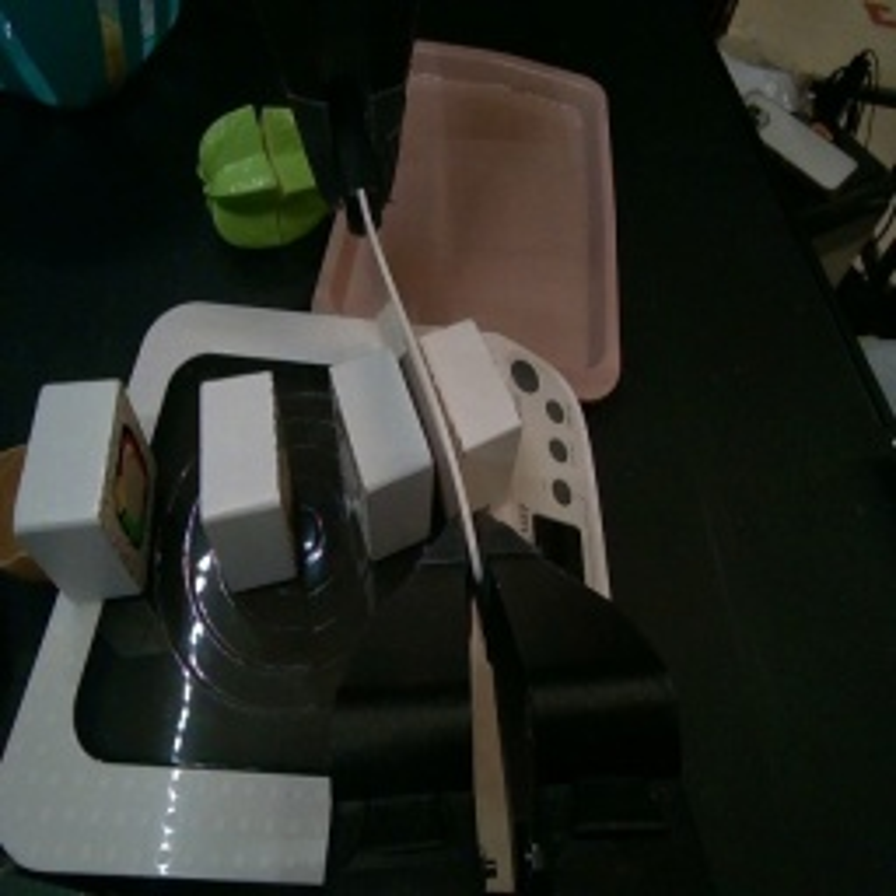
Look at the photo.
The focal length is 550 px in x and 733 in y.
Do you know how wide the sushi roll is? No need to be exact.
Something like 2 cm.
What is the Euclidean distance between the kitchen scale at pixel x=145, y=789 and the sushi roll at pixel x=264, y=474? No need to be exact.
About 7 cm.
